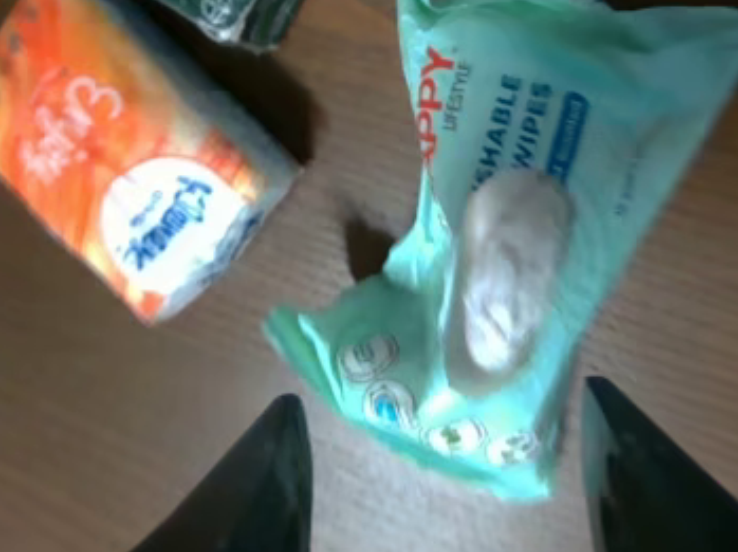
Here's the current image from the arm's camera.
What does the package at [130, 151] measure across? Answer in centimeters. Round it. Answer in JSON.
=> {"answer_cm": 5}
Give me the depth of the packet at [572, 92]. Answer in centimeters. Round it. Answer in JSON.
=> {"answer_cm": 13}
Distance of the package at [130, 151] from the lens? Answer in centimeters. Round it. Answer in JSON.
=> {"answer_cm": 15}
